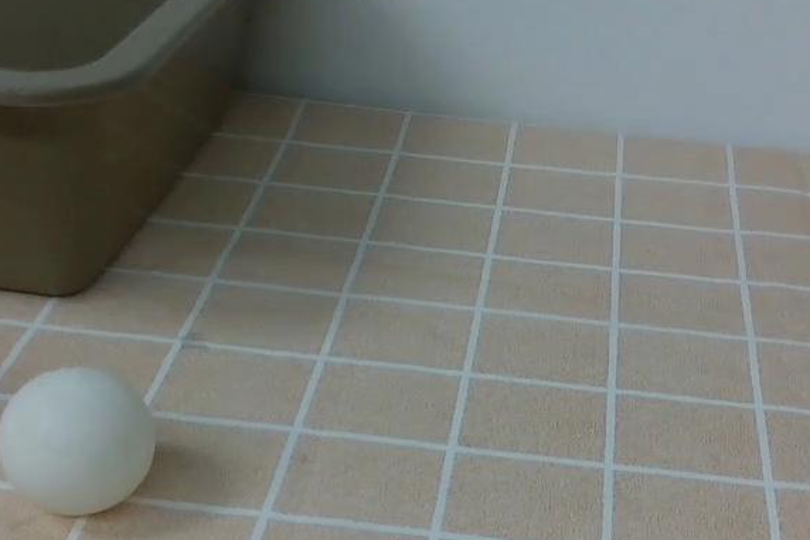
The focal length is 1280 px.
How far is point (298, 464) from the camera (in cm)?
37.6
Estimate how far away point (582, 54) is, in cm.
56.3
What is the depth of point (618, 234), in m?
0.502
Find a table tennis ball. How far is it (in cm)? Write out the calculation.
Pixel: (78, 428)
Opposite edges: (76, 369), (76, 515)
Span in the image = 515 - 369 = 146 px
Real span ≈ 3.8 cm
Depth = focal length × real span / span in the image = 1280 × 3.8 / 146 = 33.3 cm
